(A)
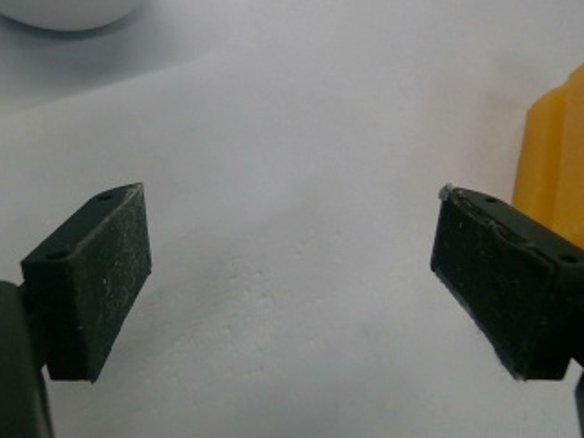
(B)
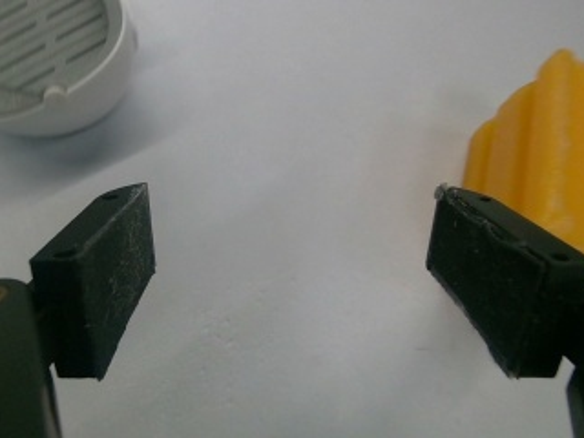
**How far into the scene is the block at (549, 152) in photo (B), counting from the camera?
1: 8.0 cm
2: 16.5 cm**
2

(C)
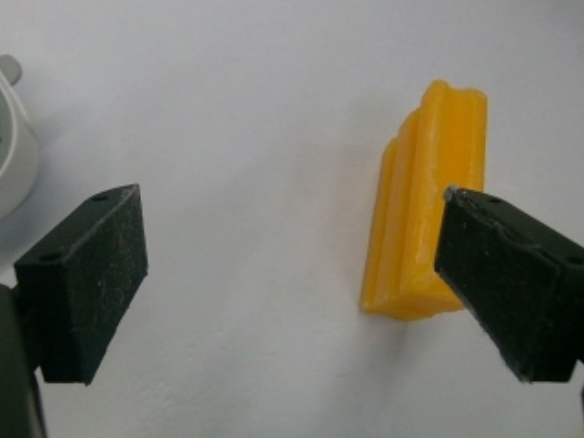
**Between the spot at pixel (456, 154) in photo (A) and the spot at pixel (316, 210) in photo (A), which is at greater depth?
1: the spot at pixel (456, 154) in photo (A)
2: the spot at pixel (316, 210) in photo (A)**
1

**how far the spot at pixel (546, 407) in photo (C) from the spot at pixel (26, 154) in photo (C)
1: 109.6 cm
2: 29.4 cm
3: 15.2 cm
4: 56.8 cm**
2

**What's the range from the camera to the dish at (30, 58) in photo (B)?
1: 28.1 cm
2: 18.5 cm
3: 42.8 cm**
2

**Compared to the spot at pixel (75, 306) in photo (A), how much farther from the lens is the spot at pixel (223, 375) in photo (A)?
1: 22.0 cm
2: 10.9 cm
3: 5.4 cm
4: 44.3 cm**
3

